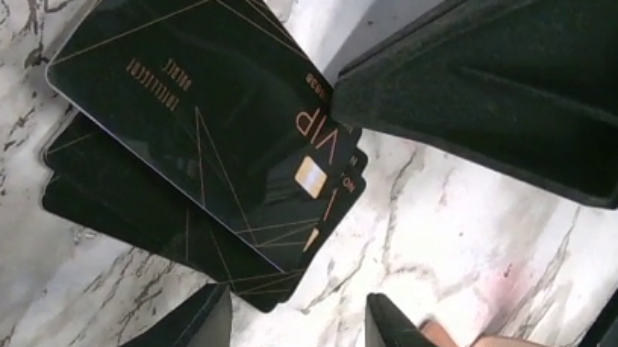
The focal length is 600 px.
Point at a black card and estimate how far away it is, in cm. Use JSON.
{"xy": [181, 64], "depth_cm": 14.1}
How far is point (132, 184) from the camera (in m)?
0.148
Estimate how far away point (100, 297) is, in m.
0.157
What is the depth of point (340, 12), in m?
0.169
